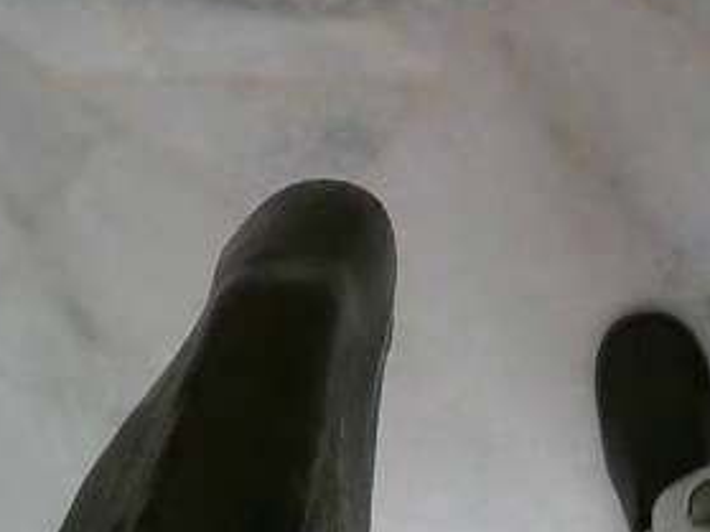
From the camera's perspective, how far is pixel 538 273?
63.2 centimetres

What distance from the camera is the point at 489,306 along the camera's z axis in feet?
2.101

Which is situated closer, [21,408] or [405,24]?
[405,24]

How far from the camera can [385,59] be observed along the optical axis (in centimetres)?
64.1

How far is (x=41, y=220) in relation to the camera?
0.701 metres

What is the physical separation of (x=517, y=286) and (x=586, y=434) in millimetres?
98

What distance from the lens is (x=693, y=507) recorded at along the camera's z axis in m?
0.334

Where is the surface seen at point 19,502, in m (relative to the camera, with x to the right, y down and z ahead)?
(-0.210, 0.148, 0.721)

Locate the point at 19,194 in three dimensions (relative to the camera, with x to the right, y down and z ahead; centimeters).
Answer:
(-21.4, -4.8, 70.3)

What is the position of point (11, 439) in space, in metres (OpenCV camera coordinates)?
(-0.216, 0.107, 0.718)

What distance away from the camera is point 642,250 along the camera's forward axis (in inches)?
24.30

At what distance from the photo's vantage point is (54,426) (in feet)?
2.334

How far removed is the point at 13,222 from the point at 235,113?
162mm

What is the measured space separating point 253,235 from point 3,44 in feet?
2.173

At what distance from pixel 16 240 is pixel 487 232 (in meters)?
0.305

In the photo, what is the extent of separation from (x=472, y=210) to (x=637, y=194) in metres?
0.101

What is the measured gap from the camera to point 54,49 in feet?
2.260

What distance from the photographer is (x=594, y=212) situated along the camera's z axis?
621mm

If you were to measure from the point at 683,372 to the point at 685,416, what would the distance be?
25 millimetres
